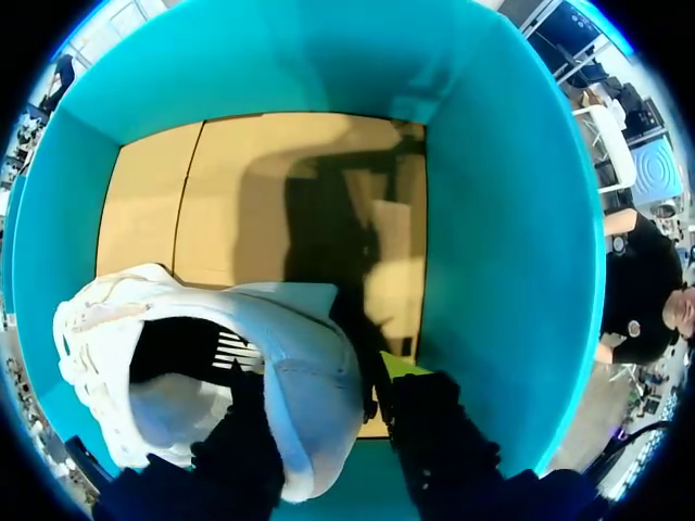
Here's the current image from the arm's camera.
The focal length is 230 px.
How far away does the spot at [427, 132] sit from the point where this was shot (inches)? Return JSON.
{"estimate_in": 6.7}
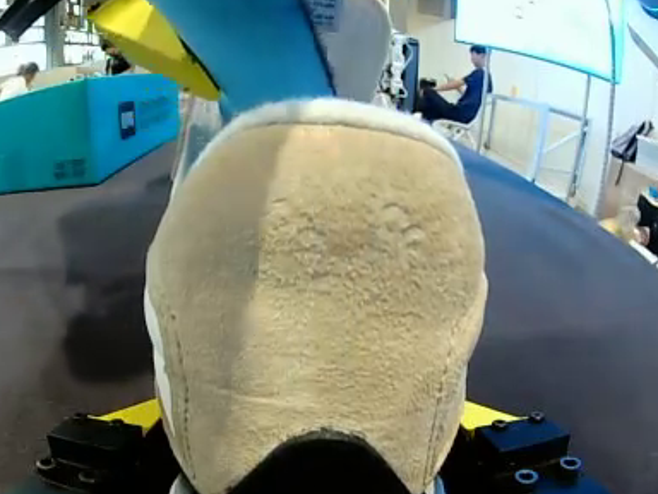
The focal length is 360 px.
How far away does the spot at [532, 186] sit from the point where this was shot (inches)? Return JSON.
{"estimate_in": 20.1}
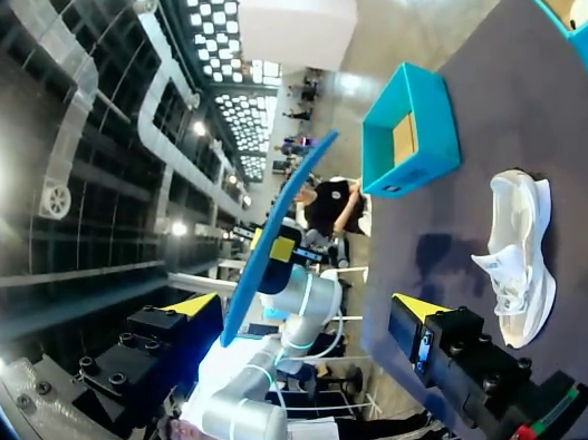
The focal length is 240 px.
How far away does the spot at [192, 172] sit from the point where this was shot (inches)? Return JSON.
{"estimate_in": 278.7}
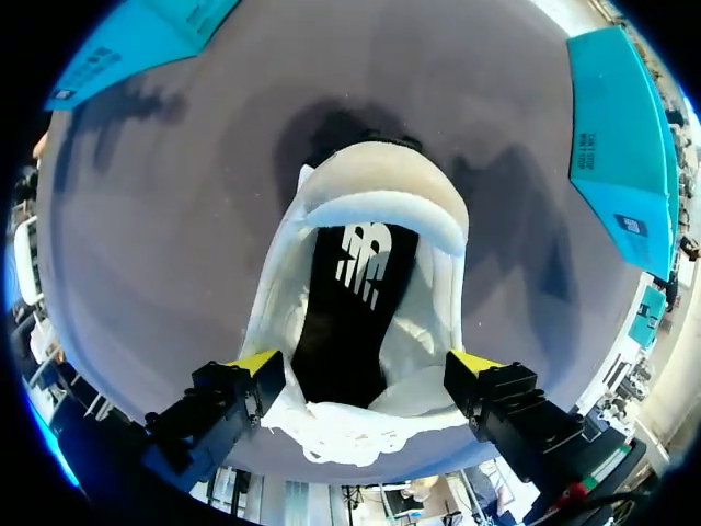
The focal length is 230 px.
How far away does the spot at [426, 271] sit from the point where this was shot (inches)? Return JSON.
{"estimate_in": 4.8}
